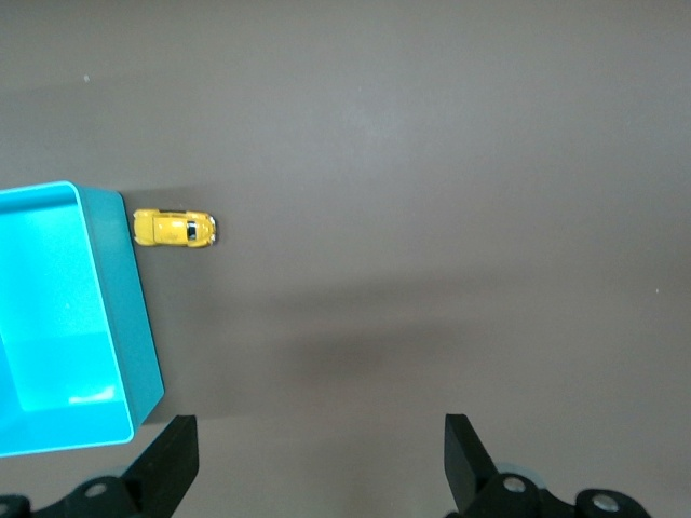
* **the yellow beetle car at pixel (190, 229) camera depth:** 21.4 in.
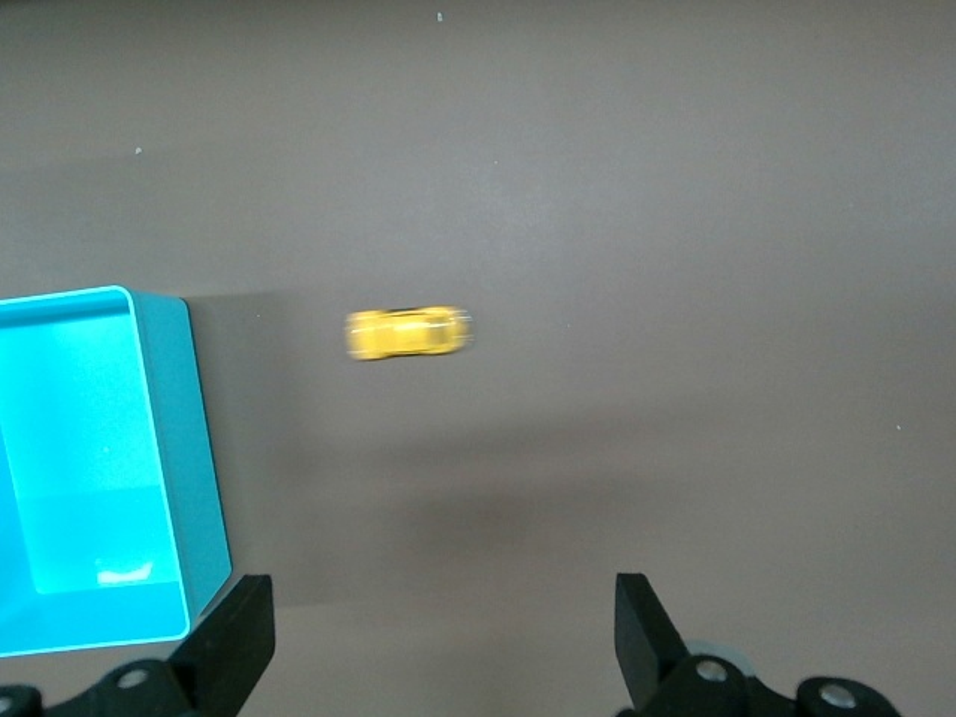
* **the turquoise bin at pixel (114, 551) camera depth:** 24.5 in.
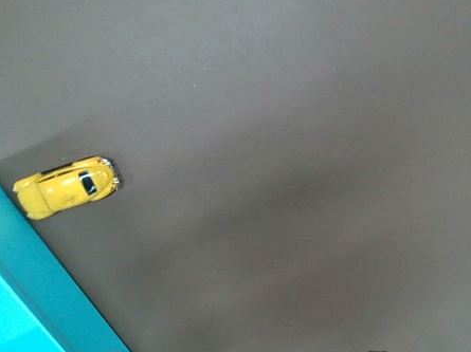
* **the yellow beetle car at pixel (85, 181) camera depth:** 17.2 in.
